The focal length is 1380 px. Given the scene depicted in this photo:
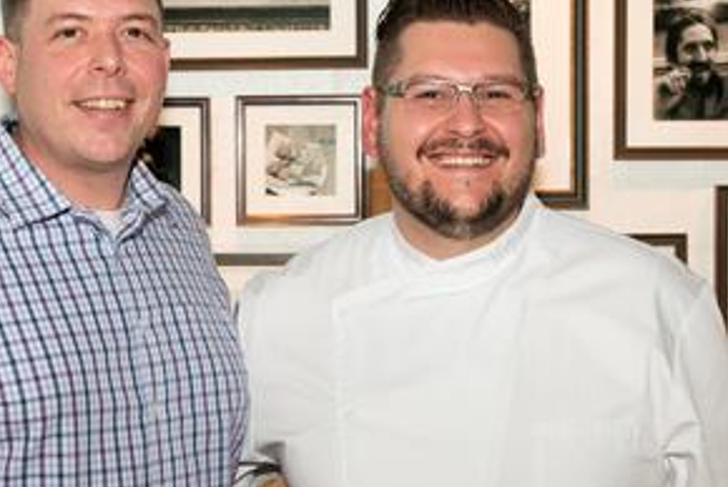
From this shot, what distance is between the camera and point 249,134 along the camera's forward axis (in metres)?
2.71

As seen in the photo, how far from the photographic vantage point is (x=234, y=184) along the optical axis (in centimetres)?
271

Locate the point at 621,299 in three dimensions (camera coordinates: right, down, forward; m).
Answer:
(0.35, 0.08, 1.92)

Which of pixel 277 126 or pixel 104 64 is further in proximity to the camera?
pixel 277 126

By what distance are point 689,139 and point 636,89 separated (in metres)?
0.14

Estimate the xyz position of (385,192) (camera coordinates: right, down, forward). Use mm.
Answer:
(41, -101, 2746)

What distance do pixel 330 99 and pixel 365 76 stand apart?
0.28 feet

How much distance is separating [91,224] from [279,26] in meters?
0.95

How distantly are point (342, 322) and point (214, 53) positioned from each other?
0.91 meters

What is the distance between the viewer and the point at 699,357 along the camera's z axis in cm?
190

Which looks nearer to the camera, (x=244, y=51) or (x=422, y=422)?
(x=422, y=422)

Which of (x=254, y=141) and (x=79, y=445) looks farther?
(x=254, y=141)

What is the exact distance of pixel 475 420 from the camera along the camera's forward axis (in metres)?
1.88

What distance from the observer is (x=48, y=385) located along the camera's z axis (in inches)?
68.0

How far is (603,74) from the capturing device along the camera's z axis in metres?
2.75

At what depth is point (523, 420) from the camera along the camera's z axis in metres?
1.89

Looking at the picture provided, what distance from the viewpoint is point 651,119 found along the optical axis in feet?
8.98

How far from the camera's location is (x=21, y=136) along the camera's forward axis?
6.36 ft

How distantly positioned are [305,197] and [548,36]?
566mm

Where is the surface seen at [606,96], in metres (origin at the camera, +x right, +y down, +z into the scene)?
(0.47, -0.29, 2.75)

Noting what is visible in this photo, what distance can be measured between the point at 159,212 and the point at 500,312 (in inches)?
21.2
